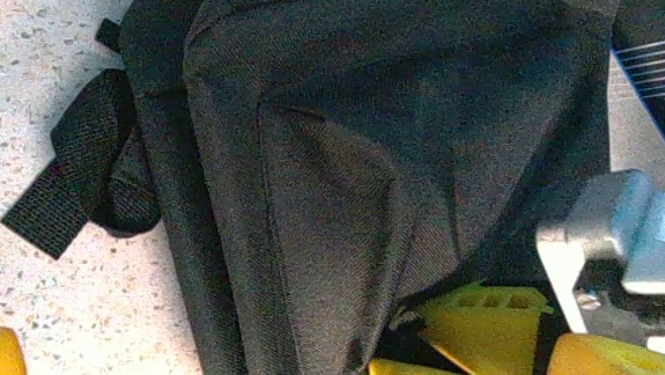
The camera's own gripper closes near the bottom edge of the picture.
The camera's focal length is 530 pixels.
The strap at (81, 175) sits on which side of the fingers, left or right? Answer: left
how far ahead of the gripper tips is the strap at (81, 175) along its axis
[cm] Answer: roughly 10.3 cm
